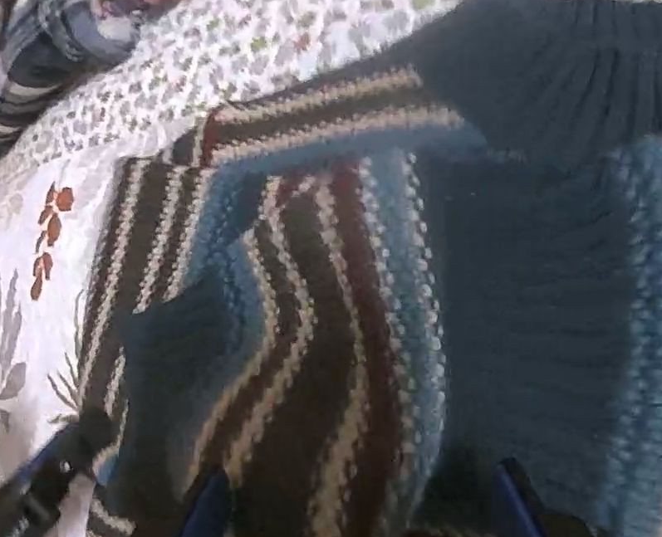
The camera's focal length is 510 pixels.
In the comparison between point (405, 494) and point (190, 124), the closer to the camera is point (405, 494).
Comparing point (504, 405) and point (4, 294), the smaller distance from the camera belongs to point (504, 405).
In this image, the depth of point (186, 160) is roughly 25.5 centimetres.
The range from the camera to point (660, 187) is 11.7 centimetres.
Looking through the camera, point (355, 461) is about 15.5 centimetres away.
